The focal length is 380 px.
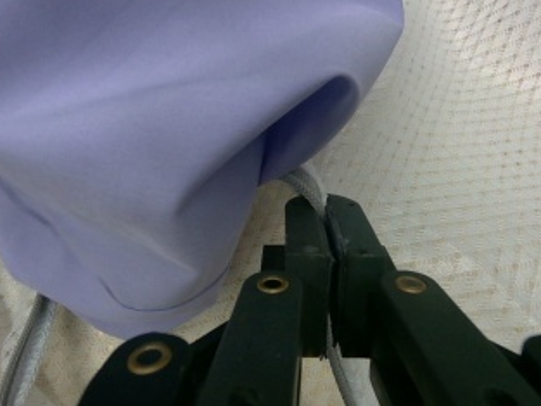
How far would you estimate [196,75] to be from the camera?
0.084m

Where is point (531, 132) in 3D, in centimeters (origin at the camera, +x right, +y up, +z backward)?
(13.6, 3.7, -18.8)

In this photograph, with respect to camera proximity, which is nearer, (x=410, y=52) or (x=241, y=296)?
(x=241, y=296)

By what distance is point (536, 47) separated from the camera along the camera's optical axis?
0.636 feet

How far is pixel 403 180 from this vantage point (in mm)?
182

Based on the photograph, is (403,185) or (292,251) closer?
(292,251)

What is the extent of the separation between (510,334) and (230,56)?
0.155m

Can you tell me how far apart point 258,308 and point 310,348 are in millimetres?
20

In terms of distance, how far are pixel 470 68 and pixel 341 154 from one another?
0.095 meters

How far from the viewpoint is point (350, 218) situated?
0.304ft

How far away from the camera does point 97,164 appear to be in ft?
0.268

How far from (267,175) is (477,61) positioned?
0.161 meters

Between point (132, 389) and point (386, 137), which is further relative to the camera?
point (386, 137)

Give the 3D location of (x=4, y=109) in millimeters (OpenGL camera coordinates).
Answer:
(-58, 20, -84)

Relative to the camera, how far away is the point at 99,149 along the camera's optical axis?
0.081 metres

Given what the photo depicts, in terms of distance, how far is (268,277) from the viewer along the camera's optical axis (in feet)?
0.240

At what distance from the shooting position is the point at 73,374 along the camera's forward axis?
0.446 ft
